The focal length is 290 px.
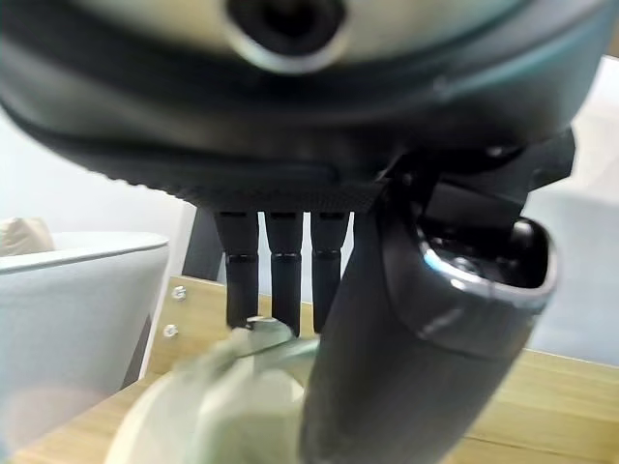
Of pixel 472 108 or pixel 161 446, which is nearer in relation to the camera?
pixel 472 108

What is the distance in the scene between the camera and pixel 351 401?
0.07 metres

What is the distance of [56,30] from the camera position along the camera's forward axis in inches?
1.51

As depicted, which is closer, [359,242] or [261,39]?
[261,39]

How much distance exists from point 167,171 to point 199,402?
0.08 m

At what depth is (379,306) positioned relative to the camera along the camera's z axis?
0.06 metres

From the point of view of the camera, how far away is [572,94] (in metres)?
0.05

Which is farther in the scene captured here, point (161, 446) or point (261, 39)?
point (161, 446)

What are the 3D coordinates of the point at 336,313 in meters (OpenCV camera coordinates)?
(0.003, 0.017, 0.071)

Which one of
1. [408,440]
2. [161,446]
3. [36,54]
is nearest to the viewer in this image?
[36,54]

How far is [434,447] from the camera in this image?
0.216 feet

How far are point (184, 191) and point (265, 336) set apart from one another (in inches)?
2.61

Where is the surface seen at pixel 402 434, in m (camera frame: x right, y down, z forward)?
(0.017, 0.042, 0.064)

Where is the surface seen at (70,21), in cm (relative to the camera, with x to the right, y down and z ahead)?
(-3.4, -2.9, 3.8)

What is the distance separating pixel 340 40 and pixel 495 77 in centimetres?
2.4

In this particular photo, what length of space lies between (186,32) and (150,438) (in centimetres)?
11.2

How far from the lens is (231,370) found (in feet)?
0.35

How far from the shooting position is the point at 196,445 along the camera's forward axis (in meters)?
0.10

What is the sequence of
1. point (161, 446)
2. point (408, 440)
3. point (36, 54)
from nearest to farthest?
point (36, 54) < point (408, 440) < point (161, 446)

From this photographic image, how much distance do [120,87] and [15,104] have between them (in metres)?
0.02

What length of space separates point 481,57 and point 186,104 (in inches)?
1.79

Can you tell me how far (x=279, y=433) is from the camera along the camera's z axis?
4.10 inches

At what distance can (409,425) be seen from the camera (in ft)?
0.20
